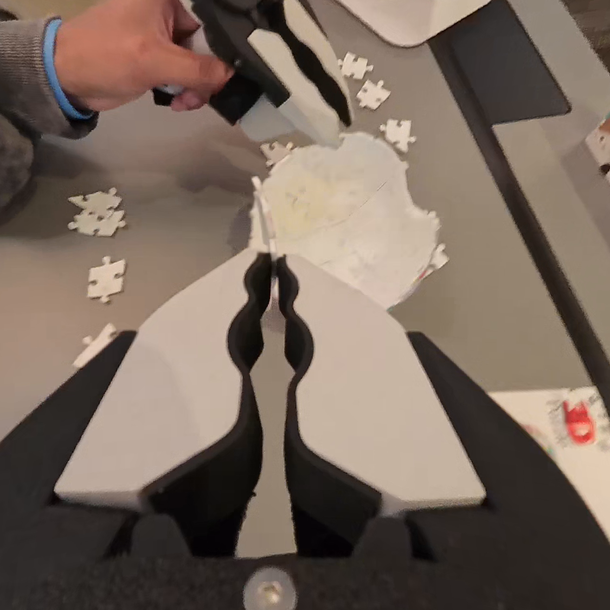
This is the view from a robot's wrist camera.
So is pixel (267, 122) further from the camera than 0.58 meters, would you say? No
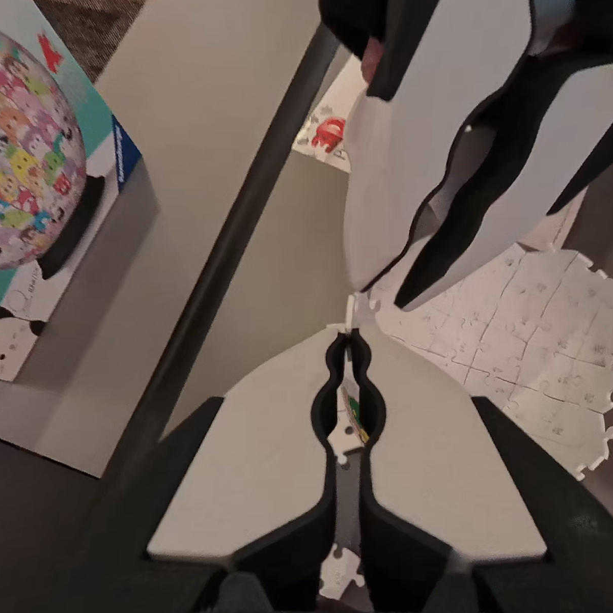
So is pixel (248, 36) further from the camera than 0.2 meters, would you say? Yes
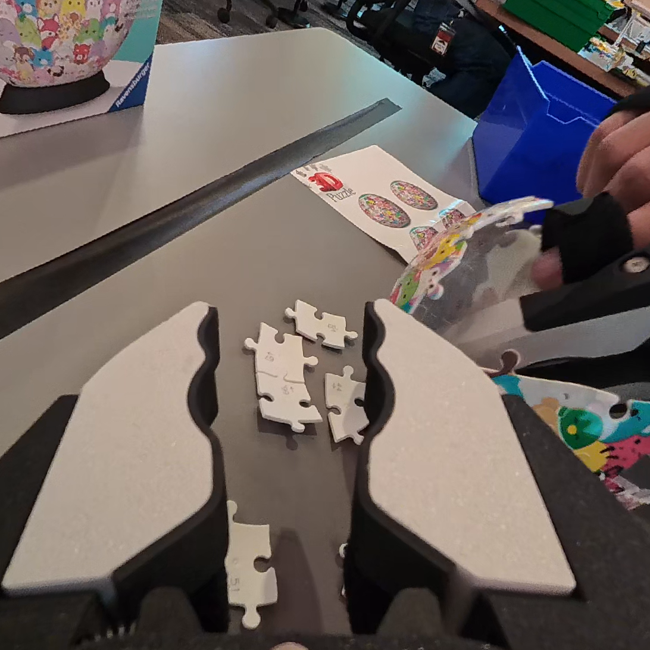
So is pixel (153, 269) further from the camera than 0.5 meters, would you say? No
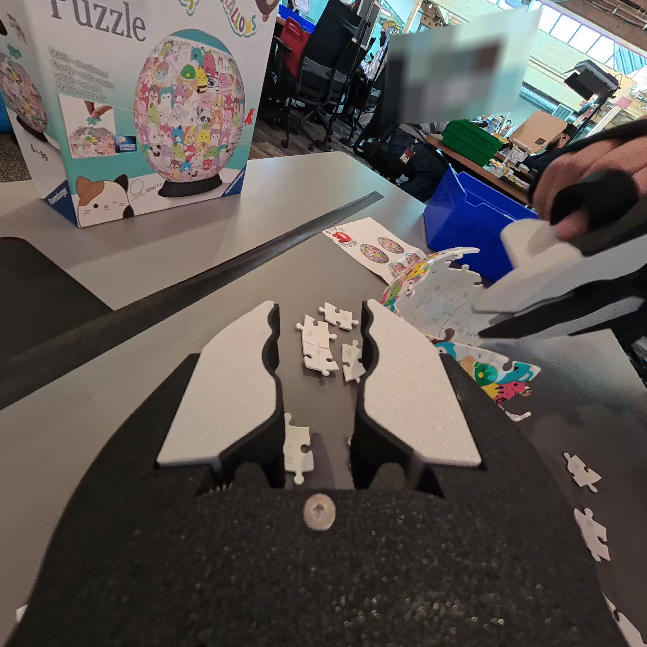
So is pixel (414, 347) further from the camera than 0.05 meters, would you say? Yes
